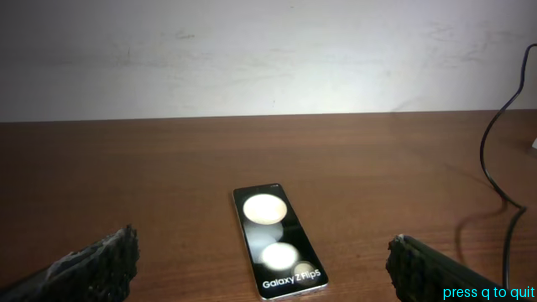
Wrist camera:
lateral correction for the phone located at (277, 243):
1.0 centimetres right
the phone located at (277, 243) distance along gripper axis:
15.9 centimetres
